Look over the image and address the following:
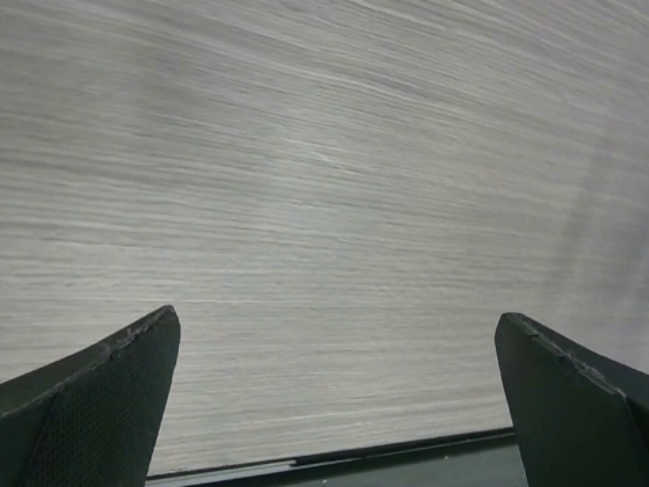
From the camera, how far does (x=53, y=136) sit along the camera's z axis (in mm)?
213

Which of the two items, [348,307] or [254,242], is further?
[348,307]

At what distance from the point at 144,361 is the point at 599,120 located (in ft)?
1.10

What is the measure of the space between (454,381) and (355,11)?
0.25 meters

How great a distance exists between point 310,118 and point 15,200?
130 millimetres

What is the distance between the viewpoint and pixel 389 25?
258 mm

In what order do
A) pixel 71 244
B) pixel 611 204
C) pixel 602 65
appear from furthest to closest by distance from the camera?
1. pixel 611 204
2. pixel 602 65
3. pixel 71 244

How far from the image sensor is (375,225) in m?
0.30

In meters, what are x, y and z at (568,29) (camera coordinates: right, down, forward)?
(0.145, -0.127, 0.308)

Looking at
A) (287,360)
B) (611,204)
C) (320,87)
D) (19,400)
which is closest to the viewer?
(19,400)

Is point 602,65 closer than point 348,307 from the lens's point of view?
No

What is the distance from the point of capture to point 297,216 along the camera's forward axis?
27.2 cm

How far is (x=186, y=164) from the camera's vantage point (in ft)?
0.78

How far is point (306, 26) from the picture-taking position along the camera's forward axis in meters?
0.24

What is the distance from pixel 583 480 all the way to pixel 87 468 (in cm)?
8.9

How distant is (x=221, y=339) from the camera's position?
278 mm

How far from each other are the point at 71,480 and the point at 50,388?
0.054ft

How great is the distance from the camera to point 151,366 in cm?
12.6

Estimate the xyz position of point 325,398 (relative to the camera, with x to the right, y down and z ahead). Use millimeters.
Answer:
(1, 94, 324)

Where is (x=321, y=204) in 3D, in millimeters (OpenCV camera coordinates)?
(-1, -20, 276)

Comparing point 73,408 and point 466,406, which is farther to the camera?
point 466,406

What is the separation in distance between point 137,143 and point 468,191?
0.19 meters

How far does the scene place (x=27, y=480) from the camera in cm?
7.8
